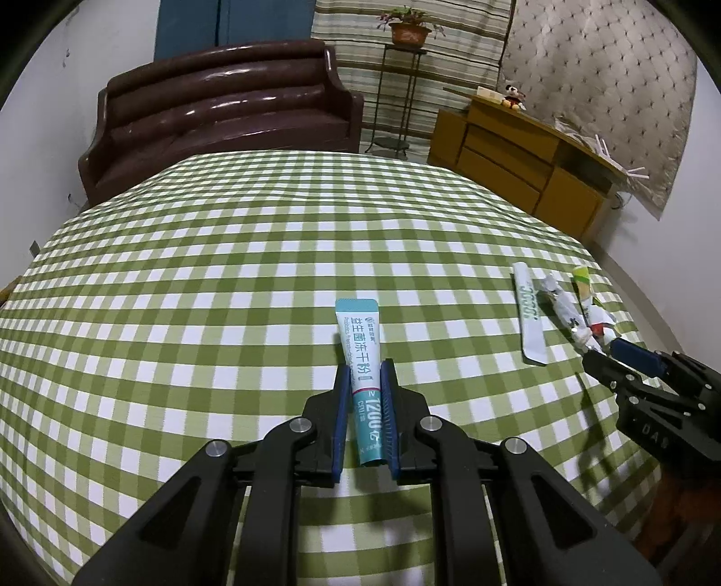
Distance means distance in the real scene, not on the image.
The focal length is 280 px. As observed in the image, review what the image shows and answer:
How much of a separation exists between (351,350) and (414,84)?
2.141m

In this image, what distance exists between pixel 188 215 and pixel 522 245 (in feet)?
1.138

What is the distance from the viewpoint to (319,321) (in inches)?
6.67

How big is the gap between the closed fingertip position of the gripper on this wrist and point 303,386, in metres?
0.034

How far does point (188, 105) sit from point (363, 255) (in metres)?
1.949

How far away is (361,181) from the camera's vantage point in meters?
0.335

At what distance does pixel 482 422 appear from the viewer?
0.134 meters

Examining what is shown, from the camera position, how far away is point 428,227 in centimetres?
24.4

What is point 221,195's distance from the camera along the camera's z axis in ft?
0.880

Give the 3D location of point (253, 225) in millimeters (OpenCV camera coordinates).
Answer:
(-99, -71, 230)

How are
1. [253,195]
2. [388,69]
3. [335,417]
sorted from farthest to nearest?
1. [388,69]
2. [253,195]
3. [335,417]

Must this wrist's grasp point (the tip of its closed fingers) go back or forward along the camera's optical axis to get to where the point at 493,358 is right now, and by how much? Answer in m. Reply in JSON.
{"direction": "forward", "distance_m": 0.032}

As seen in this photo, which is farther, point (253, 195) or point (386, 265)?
point (253, 195)

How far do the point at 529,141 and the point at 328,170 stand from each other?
1.361m

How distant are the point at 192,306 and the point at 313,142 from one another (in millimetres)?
1637

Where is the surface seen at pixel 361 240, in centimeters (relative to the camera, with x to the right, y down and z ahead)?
(-0.2, -5.2, 22.6)

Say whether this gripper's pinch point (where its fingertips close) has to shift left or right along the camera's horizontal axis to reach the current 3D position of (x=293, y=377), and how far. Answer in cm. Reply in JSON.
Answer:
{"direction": "left", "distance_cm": 3.8}

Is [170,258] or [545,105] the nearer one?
[170,258]

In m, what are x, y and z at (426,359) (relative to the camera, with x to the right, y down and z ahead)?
(0.037, 0.033, 0.159)

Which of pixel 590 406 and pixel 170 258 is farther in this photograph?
pixel 170 258

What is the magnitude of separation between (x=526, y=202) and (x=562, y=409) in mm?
1549

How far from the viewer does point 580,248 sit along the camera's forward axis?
0.919 feet

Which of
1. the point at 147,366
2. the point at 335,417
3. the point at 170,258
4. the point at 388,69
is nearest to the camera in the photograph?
the point at 335,417

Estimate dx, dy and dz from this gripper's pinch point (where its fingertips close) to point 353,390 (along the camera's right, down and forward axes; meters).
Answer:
(-0.004, 0.003, -0.015)

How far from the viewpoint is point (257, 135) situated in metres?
1.237

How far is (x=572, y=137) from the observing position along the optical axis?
1.115 m

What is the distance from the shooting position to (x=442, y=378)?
0.151 m
